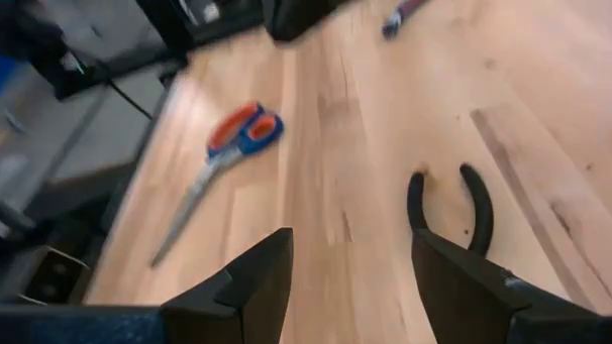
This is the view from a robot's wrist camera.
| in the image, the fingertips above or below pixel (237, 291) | above |
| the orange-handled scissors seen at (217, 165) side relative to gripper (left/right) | left |
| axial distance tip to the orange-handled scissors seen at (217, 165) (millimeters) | 223 |
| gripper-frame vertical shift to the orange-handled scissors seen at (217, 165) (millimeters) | down 45 |
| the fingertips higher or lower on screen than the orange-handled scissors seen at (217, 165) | lower |
